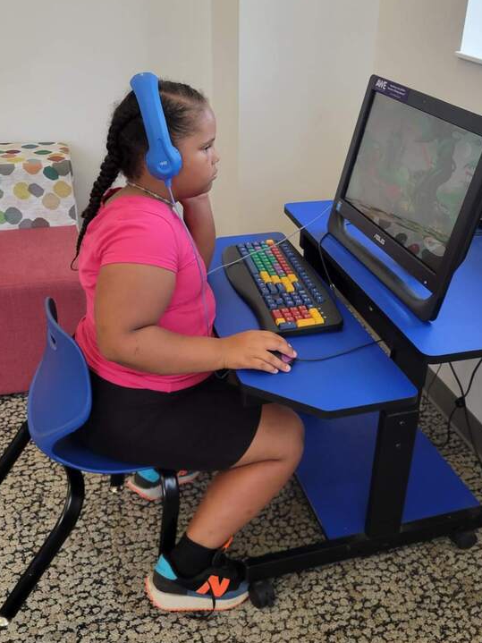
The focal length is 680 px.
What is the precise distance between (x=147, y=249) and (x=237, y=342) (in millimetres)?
230

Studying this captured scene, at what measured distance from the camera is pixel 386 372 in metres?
1.25

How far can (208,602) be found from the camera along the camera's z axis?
1505mm

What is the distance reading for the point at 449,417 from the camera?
2.08m

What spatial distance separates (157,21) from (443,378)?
5.54ft

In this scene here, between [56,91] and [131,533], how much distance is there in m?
1.71

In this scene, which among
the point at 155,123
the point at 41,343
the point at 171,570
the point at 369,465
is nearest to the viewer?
the point at 155,123

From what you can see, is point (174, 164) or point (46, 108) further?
point (46, 108)

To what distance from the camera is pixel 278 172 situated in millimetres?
2532

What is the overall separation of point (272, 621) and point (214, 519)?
0.28m

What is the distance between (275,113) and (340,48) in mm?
317

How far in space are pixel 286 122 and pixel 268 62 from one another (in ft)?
0.74

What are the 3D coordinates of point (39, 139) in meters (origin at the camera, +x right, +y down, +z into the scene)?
(-0.79, -0.71, 2.68)

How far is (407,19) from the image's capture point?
2.15m

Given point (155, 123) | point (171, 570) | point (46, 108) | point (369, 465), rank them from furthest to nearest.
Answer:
1. point (46, 108)
2. point (369, 465)
3. point (171, 570)
4. point (155, 123)

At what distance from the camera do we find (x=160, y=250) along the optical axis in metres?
1.20

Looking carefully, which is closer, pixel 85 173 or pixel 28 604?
pixel 28 604

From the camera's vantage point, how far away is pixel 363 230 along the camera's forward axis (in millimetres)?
1468

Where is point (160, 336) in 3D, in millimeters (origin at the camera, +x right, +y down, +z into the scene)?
(-145, 27, 1233)

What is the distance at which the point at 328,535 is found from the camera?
158cm

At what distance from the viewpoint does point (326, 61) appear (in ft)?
7.84

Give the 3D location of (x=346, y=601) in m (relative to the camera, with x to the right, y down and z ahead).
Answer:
(0.24, 0.64, 1.55)

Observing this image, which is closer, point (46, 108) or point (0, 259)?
point (0, 259)
